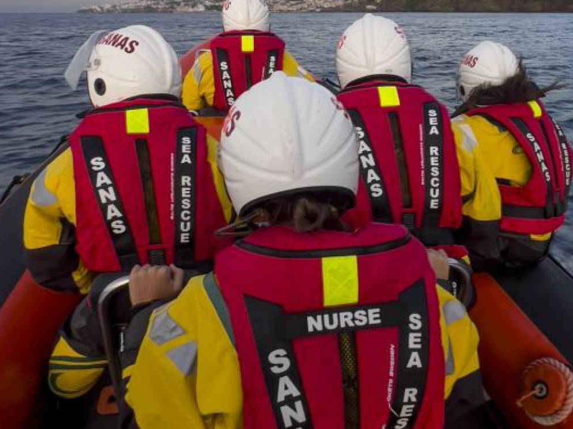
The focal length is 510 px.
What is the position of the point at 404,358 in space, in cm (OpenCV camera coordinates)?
(24, 29, 100)

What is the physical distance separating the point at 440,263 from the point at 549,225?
134 cm

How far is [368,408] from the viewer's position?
999 mm

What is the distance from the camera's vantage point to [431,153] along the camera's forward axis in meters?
1.90

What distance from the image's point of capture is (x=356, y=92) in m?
2.01

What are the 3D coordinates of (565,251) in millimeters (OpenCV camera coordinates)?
(2556, 344, 4537)

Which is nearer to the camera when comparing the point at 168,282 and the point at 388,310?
the point at 388,310

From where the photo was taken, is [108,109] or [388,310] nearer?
[388,310]

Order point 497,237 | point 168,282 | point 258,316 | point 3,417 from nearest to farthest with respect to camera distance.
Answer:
point 258,316 → point 168,282 → point 3,417 → point 497,237

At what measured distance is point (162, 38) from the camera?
6.75 ft

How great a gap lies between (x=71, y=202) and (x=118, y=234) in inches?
7.2

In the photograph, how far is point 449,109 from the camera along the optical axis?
8.15 m

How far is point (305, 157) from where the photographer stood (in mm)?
1041

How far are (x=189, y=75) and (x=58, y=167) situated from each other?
343 cm

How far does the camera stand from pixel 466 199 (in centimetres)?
204

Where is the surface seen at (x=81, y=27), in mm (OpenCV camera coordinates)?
(-11723, -10711, 29880)

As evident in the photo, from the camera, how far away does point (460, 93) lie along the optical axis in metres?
2.76

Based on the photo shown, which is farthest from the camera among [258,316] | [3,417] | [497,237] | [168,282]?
[497,237]

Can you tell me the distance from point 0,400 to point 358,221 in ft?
4.55

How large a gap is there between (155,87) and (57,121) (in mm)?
6435

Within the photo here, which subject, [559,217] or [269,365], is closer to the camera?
[269,365]

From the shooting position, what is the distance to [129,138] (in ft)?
5.73

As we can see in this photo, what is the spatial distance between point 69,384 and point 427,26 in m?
35.3
